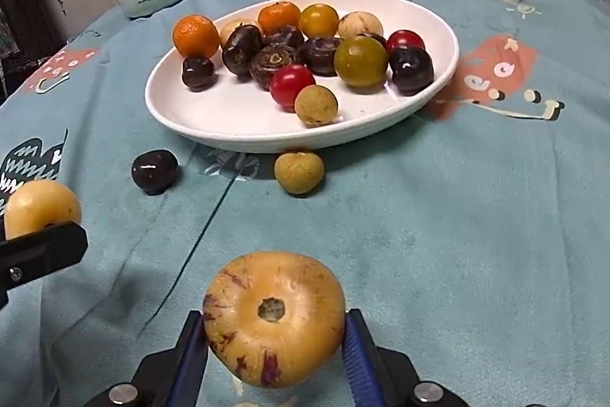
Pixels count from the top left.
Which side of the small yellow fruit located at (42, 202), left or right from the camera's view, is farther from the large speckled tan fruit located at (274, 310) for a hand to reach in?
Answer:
left
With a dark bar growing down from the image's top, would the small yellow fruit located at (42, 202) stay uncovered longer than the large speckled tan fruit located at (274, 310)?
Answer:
no
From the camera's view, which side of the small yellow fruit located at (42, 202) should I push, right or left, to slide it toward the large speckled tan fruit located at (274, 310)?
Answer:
left
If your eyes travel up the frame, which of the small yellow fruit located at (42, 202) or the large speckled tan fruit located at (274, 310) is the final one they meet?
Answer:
the small yellow fruit
